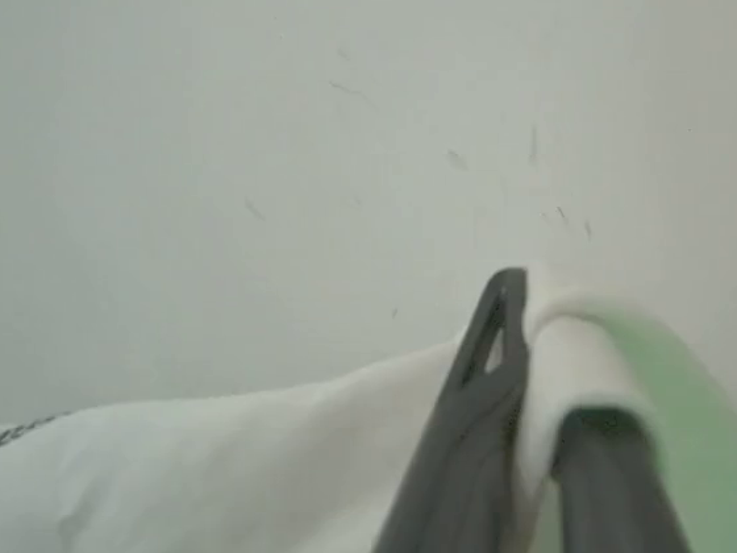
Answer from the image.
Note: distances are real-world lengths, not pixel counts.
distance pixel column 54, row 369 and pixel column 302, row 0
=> ~523 millimetres
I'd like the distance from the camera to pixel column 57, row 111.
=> ~673 millimetres
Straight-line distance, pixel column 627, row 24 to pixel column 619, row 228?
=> ~145 millimetres
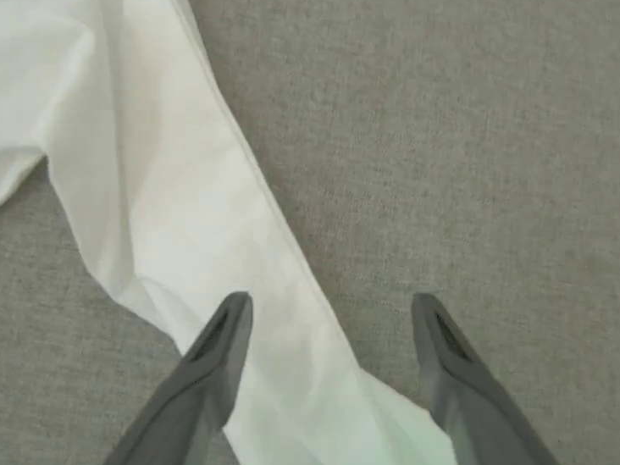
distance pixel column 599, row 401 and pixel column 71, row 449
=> ~178 millimetres
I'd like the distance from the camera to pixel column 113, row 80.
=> ~137 millimetres
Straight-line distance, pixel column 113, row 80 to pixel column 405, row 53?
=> ~109 millimetres
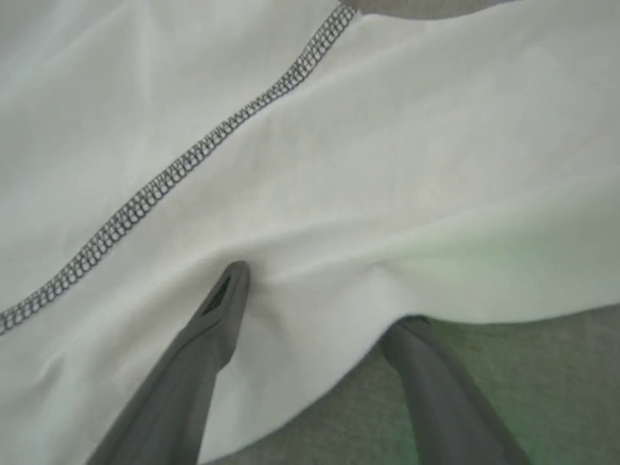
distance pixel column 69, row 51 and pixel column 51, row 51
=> ~14 millimetres
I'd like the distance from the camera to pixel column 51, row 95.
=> ~133 millimetres
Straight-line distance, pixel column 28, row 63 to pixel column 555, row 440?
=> ~260 millimetres
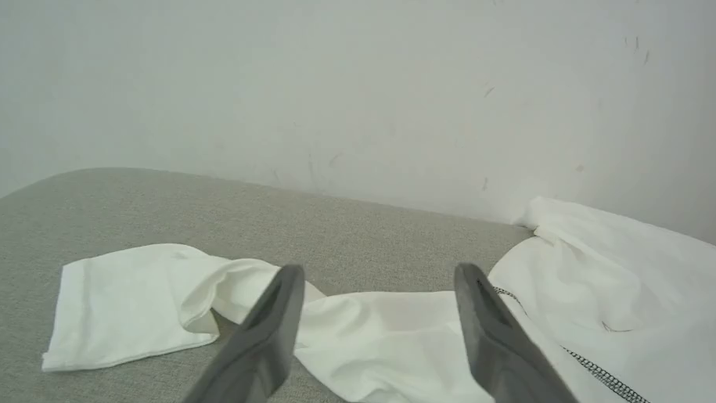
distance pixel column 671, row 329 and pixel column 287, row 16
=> ~518 millimetres
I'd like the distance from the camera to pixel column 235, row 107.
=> ~576 millimetres
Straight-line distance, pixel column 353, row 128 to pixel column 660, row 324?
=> ~426 millimetres
